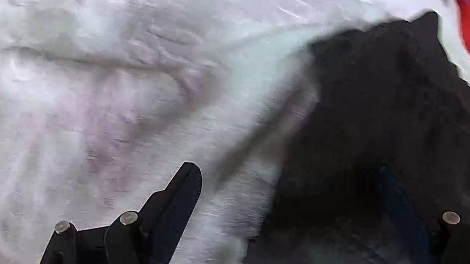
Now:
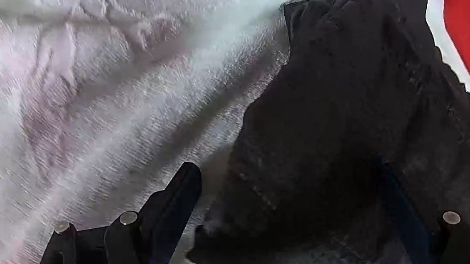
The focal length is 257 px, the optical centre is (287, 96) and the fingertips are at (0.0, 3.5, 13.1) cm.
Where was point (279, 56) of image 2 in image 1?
[309, 91]
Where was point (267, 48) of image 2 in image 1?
[298, 84]
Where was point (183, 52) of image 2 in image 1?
[226, 92]
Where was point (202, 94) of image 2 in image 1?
[247, 129]
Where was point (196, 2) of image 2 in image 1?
[232, 46]
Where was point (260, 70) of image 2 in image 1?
[293, 105]
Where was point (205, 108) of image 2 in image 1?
[249, 140]
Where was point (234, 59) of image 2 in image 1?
[271, 96]
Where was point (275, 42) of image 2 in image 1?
[304, 78]
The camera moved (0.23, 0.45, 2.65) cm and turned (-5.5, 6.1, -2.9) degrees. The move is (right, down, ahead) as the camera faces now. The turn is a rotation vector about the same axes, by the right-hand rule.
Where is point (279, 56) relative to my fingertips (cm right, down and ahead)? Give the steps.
Match in image 1: (309, 91)
Lens distortion: small
Corrected for the turn = (309, 91) rotated by (5.5, -6.1, 2.9) degrees = (282, 67)
Disparity in y = 67 - 56 = 11 px
Pixels from centre = 67 - 96 = -29 px
Depth = (focal length * move down - pixels from centre * move ahead) / disparity = (257 * 0.45 - (-29) * 2.65) / 11 = (115.65 - (-76.85)) / 11 = 192.5 / 11 = 17.5 cm
Right of the camera = (x - centre x) * depth / focal length = (279 - 287) * 17.5 / 257 = -0.5 cm
Down from the camera = (y - centre y) * depth / focal length = (56 - 96) * 17.5 / 257 = -2.7 cm
From the fingertips = (right, down, depth) - fingertips = (-0.5, -2.7, 17.5) - (0.0, 3.5, 13.1) = (-0.5, -6.2, 4.4) cm
Would closing now pinch that exact spot? no
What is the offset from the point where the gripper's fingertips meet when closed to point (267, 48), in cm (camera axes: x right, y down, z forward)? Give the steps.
Match in image 1: (298, 84)
Lens distortion: too large to triangulate
Depth ~ 17.9 cm
Right of the camera = (x - centre x) * depth / focal length = (267 - 287) * 17.9 / 257 = -1.4 cm
Down from the camera = (y - centre y) * depth / focal length = (48 - 96) * 17.9 / 257 = -3.3 cm
From the fingertips = (right, down, depth) - fingertips = (-1.4, -3.3, 17.9) - (0.0, 3.5, 13.1) = (-1.4, -6.8, 4.8) cm
Would closing now pinch that exact spot? no
